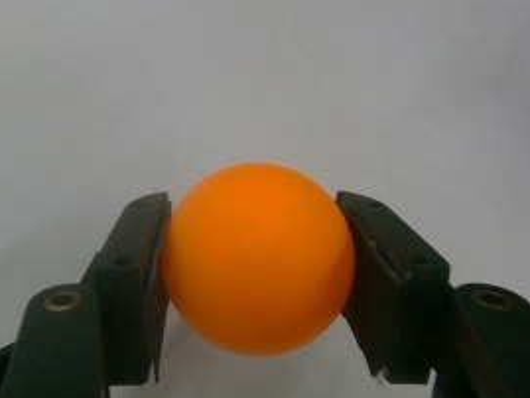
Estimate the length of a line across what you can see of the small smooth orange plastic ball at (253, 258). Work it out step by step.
Actual size ≈ 3.3 cm
Edges: (168, 239), (351, 280)
Apparent size = √((351 - 168)² + (280 - 239)²) = 188 px
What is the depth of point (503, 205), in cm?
18.3
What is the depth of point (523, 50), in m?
0.25
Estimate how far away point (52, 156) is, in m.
0.15
